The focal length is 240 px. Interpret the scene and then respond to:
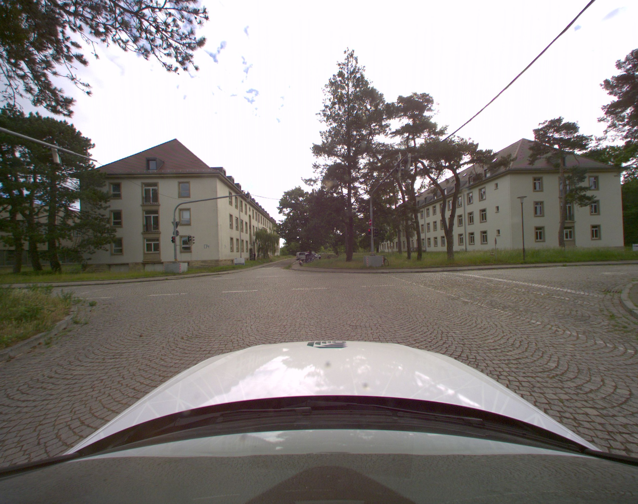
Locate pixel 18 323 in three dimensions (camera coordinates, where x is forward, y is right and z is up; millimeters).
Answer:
(4986, -6366, -1510)

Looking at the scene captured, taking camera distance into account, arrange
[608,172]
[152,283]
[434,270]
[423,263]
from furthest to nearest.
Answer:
1. [608,172]
2. [423,263]
3. [434,270]
4. [152,283]

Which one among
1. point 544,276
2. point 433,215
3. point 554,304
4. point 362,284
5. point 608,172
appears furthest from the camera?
point 433,215

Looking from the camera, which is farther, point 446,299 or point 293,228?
point 293,228

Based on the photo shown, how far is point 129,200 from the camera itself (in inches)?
1185

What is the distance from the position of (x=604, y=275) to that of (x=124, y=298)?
850 inches

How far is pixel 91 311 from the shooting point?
7.20 metres

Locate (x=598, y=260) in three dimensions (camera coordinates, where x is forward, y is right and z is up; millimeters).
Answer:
(19492, 22459, -844)

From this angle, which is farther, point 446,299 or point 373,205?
point 373,205

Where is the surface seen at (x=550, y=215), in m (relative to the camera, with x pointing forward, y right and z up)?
(33.55, 31.95, 4.79)

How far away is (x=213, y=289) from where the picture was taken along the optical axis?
425 inches

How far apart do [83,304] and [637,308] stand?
1600cm

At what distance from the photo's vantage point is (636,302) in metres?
5.99

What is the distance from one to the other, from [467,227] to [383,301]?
4314cm

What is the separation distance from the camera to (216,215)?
101 ft

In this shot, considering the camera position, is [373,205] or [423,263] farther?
[373,205]

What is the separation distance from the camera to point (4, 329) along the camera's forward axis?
4.73 metres

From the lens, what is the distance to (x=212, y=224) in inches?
1208

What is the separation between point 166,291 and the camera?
10.7m

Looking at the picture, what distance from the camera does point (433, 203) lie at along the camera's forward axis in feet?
177

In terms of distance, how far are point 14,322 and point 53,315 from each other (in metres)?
1.17

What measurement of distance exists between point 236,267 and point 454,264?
74.0 feet

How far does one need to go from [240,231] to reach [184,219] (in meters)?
10.8
